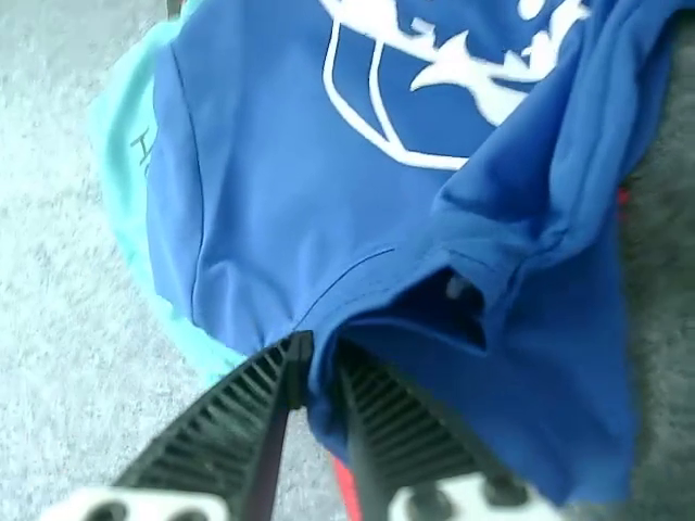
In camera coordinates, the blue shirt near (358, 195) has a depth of 18.8 centimetres.
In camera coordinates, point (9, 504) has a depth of 34.3 centimetres.
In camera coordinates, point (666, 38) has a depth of 18.5 centimetres.
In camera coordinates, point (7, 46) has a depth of 41.4 centimetres.
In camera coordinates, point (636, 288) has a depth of 19.0 centimetres.
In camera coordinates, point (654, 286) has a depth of 18.8 centimetres.
